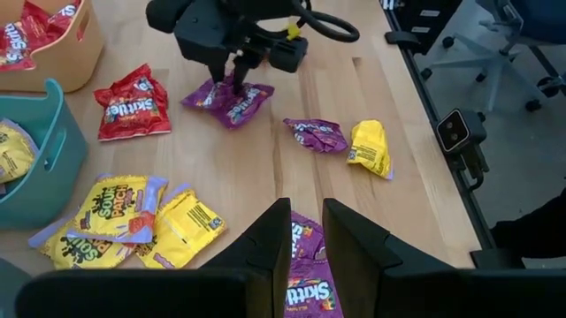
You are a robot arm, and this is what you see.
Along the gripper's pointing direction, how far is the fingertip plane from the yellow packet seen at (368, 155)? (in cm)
~23.2 centimetres
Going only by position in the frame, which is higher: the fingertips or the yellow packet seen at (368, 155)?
The yellow packet seen at (368, 155)
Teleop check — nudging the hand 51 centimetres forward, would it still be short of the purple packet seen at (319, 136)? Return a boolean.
False
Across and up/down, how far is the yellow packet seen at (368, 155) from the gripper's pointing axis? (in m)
Right by 0.089 metres, down by 0.055 metres
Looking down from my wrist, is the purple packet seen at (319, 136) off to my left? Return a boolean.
False
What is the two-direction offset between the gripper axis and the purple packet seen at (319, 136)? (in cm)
Right by 3.2 centimetres, down by 3.8 centimetres
